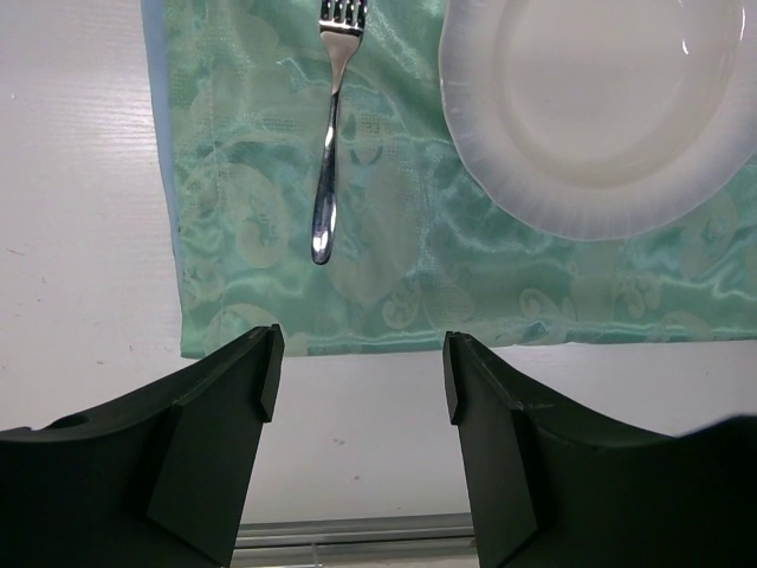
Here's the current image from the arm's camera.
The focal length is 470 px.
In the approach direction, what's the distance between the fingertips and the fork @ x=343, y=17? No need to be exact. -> roughly 21 centimeters
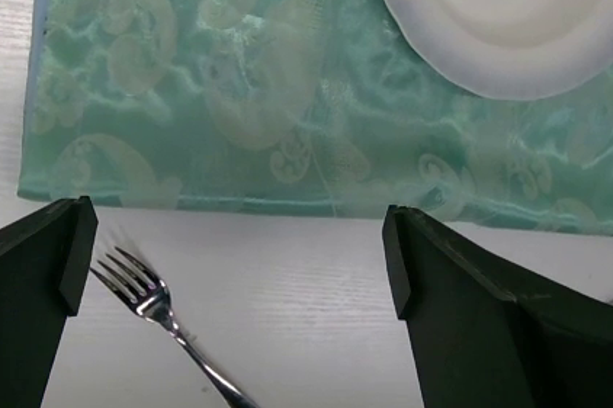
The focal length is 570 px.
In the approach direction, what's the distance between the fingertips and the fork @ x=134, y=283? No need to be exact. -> roughly 8 centimeters
